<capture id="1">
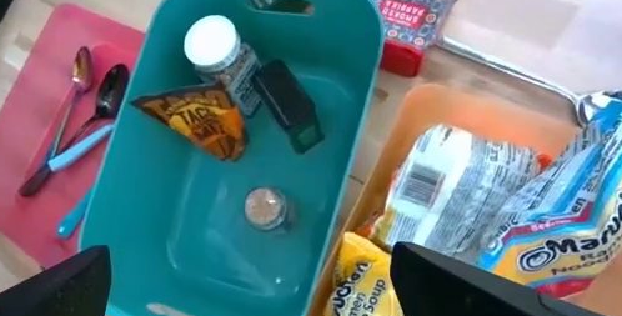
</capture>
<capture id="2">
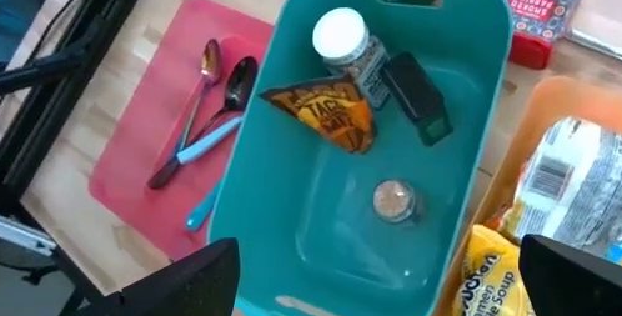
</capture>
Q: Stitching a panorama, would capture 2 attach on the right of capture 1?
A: no
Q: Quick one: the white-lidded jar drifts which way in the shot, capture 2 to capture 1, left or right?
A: left
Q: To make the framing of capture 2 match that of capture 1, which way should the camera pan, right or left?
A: right
